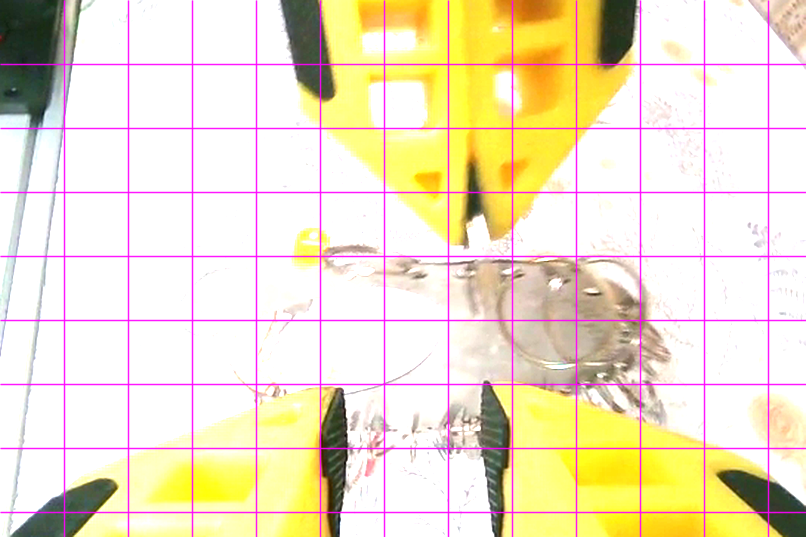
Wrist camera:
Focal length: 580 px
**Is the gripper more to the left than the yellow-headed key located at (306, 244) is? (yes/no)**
No

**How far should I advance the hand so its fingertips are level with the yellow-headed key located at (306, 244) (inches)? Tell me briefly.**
The approach-axis offset between the TCP and the yellow-headed key located at (306, 244) is 10.0 in.

